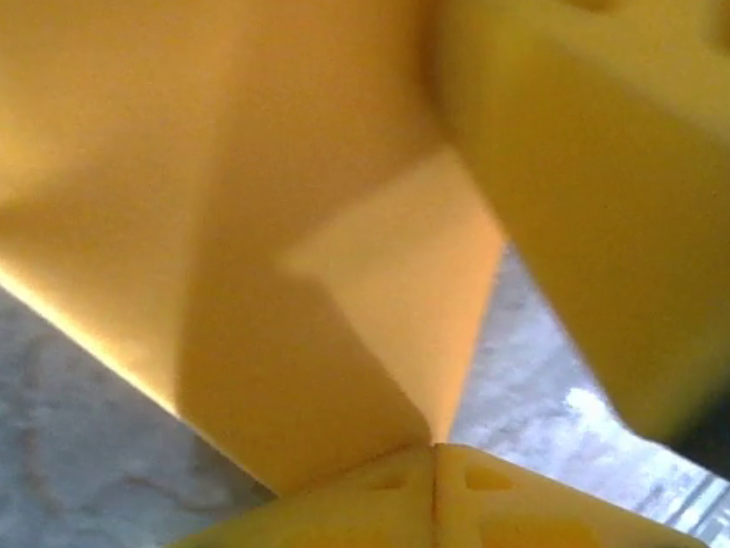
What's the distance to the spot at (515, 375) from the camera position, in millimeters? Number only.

104

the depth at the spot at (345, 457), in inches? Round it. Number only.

3

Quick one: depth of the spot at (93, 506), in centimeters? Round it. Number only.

6

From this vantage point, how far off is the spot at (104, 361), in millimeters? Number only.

56

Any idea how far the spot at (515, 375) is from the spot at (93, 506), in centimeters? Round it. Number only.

6

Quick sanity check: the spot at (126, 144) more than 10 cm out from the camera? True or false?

false

